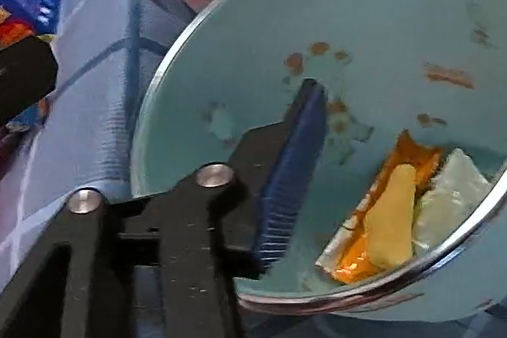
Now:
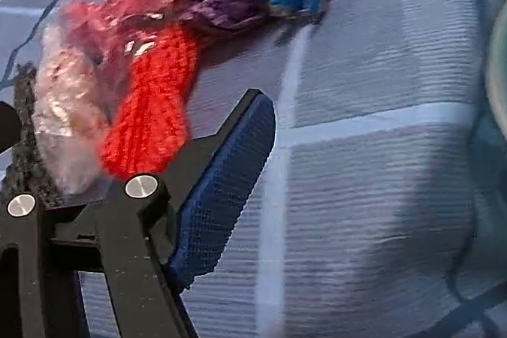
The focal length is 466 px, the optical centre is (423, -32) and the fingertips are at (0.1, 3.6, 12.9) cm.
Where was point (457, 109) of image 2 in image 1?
[108, 186]
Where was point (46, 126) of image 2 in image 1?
out of view
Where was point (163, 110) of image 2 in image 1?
out of view
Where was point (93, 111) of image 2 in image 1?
out of view
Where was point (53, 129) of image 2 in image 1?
out of view
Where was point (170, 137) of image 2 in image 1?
out of view
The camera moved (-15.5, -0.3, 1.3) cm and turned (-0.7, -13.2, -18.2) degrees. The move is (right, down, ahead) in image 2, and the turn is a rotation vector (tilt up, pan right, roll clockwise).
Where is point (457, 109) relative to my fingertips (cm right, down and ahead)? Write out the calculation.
In image 1: (108, 186)
Lens distortion: too large to triangulate
Depth by eye ≈ 19.4 cm
Right of the camera ≈ 1.5 cm
Down from the camera ≈ 6.1 cm
Offset = (right, down, depth) - fingertips = (1.5, 6.1, 19.4) - (0.1, 3.6, 12.9) = (1.4, 2.5, 6.5) cm
If I closed now, would that point be between the fingertips? no
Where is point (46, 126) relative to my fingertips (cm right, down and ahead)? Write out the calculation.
In image 1: out of view, so can't triangulate
Depth by eye ≈ 15.6 cm
Right of the camera ≈ -17.8 cm
Down from the camera ≈ 7.5 cm
Offset = (right, down, depth) - fingertips = (-17.8, 7.5, 15.6) - (0.1, 3.6, 12.9) = (-17.9, 3.9, 2.7) cm
If I closed now, would that point be between the fingertips? no
